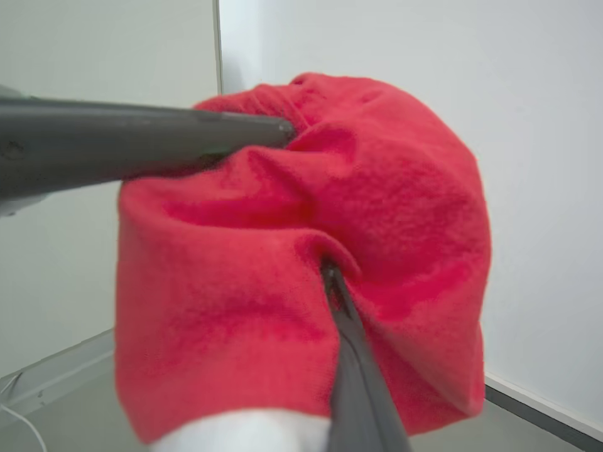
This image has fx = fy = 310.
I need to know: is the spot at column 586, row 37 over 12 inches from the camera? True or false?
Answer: True.
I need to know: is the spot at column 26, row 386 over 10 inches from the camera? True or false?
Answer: True.
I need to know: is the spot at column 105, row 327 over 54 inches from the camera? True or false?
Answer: False.
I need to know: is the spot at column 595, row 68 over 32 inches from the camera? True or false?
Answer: False.
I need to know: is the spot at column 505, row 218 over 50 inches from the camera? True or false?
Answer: False.
